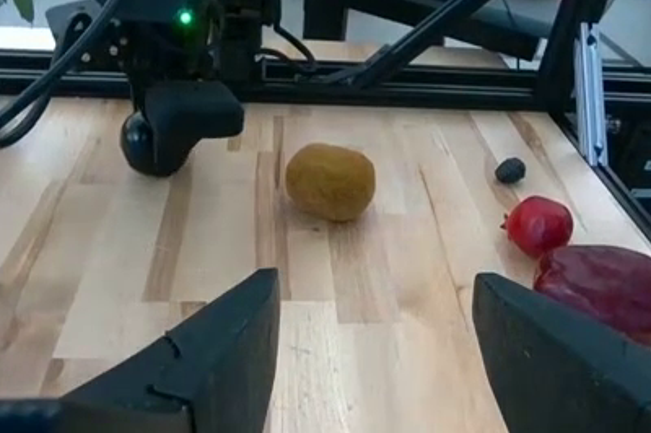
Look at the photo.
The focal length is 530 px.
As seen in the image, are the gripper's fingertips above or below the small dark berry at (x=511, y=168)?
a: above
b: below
b
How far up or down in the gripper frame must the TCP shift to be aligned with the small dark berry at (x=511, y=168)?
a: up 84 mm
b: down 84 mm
b
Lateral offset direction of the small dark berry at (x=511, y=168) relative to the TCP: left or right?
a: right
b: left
a
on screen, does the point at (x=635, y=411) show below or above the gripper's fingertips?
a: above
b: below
b
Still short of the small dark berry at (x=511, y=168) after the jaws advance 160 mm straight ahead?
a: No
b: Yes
b
